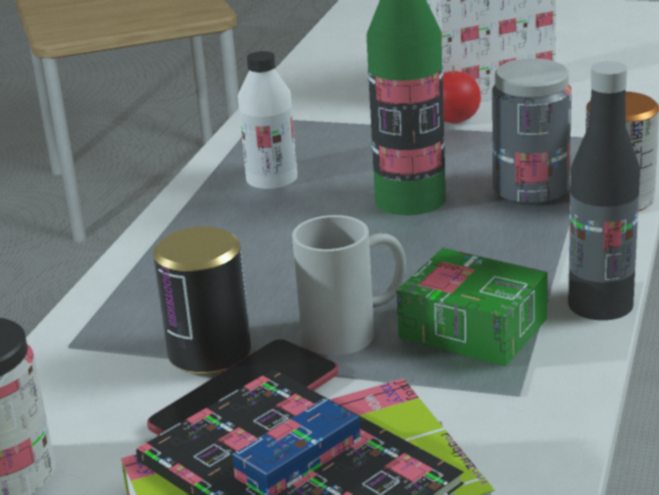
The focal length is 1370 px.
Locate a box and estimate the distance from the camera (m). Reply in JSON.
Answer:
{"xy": [296, 447], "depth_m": 0.926}

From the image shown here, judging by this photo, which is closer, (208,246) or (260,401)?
(260,401)

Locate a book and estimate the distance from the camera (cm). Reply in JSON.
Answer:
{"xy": [267, 408], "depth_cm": 100.6}

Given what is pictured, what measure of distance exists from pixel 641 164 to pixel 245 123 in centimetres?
42.2

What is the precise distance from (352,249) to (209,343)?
14.6 cm

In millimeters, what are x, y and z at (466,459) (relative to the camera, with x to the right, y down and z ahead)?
(96, 148, 954)

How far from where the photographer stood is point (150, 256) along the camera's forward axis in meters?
1.381

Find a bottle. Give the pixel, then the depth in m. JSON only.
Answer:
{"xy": [604, 204], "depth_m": 1.170}

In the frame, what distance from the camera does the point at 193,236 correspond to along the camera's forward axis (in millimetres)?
1176

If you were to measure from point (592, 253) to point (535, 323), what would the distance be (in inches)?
3.12

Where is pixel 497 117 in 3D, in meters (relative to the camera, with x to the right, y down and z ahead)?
(0.173, -0.134, 1.401)

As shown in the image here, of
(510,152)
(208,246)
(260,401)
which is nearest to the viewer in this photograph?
(260,401)

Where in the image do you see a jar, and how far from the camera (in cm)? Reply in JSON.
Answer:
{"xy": [532, 131], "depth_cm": 138.2}

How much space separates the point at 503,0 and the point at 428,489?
87.1cm

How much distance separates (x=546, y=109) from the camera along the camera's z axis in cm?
137.2

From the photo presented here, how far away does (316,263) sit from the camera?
1.158m

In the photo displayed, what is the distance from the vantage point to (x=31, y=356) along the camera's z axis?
1032 mm

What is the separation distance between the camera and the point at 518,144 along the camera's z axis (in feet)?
4.573

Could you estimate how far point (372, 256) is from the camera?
4.435 feet

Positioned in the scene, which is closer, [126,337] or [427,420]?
[427,420]

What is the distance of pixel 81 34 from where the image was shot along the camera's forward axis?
9.493 ft
